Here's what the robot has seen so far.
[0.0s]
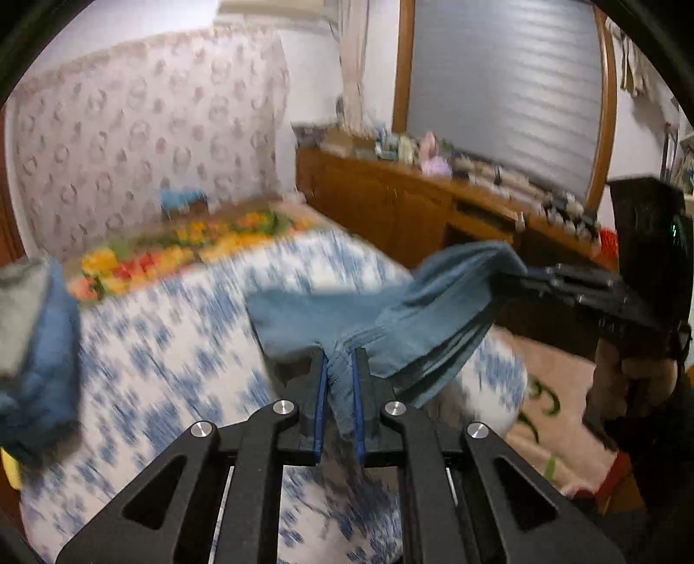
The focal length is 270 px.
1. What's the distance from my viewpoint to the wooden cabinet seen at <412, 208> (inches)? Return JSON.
{"estimate_in": 56.4}
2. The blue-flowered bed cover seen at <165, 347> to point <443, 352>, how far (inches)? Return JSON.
{"estimate_in": 12.6}
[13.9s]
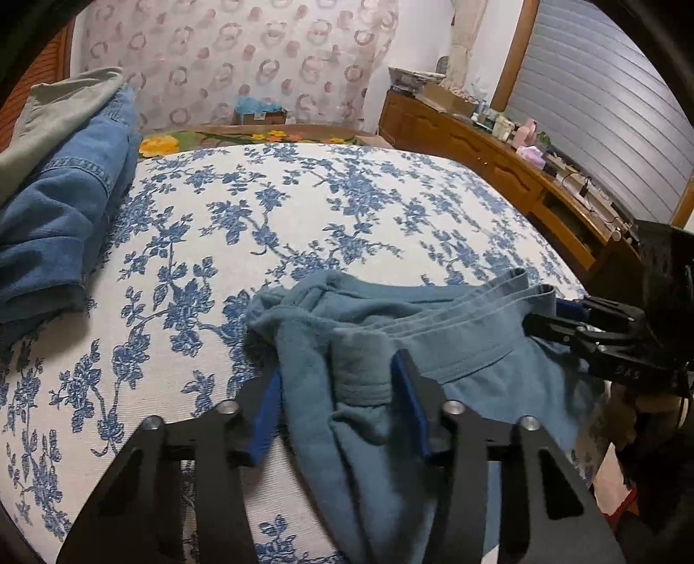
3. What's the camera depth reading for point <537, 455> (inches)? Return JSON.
{"estimate_in": 1.9}
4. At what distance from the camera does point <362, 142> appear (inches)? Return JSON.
{"estimate_in": 47.4}
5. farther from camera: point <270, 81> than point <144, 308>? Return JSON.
{"estimate": true}
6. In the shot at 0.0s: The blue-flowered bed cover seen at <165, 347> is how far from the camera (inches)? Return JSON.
{"estimate_in": 11.3}
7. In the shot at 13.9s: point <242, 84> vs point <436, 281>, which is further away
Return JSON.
{"estimate": "point <242, 84>"}
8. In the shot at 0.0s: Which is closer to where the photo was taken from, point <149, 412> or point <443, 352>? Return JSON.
{"estimate": "point <443, 352>"}
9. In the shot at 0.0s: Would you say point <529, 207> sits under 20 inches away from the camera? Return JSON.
{"estimate": false}
